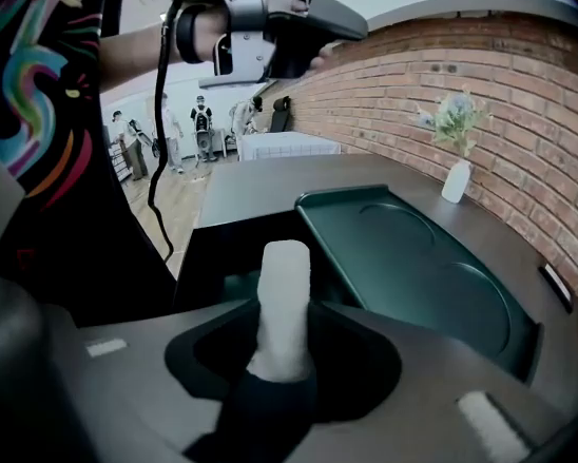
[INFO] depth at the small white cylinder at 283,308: 10cm.
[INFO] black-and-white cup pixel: No black-and-white cup visible.
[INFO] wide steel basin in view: False.
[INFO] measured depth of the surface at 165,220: 152cm.
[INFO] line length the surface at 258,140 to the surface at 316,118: 56cm.
